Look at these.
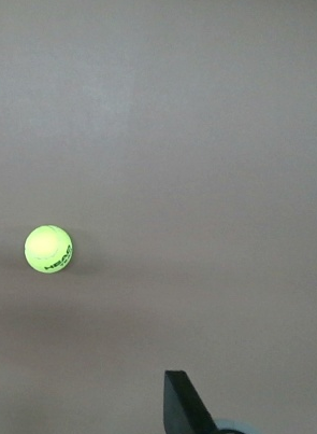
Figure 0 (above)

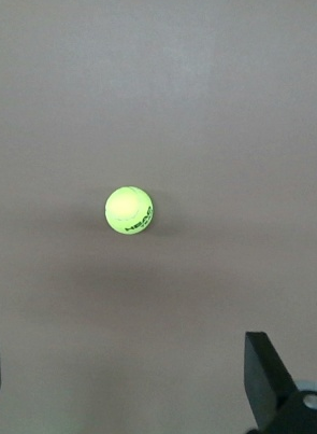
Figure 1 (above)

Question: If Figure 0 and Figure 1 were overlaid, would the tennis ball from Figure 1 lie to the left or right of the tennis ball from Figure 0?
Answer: right

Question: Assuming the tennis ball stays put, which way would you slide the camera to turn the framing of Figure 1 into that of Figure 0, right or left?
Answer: right

